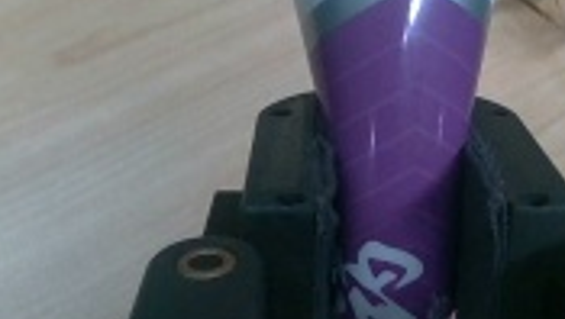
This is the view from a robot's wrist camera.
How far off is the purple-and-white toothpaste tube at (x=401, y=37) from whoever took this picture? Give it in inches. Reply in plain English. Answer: 3.3 inches or so.
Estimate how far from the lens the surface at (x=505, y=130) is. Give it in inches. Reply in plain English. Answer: I'd say 3.7 inches.
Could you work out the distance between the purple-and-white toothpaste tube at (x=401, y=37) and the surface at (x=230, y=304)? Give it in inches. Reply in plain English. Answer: Looks like 1.5 inches.
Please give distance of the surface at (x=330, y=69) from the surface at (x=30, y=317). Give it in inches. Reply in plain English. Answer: The distance is about 5.5 inches.
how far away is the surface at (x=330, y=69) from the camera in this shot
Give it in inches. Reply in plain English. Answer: It's about 3.4 inches away.
